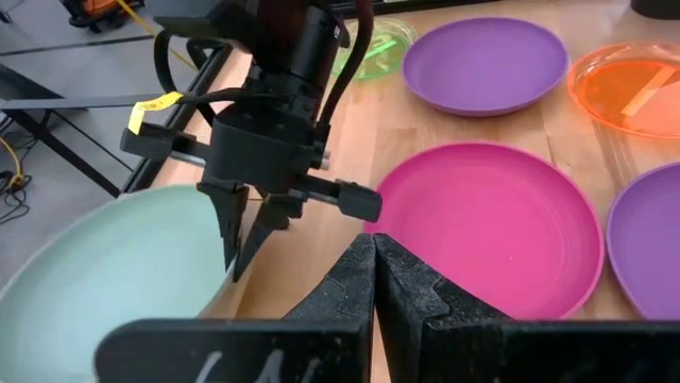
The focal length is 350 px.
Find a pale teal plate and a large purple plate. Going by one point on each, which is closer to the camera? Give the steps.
Pale teal plate: at (131, 267), depth ≈ 31.4 cm
Large purple plate: at (487, 63), depth ≈ 46.1 cm
Compare the depths: 31.4 < 46.1
Closer to the camera: pale teal plate
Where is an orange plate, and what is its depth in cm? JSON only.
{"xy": [624, 79], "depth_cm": 39.7}
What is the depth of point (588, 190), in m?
0.32
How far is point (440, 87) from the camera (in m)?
0.45
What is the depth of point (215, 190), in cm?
23.3
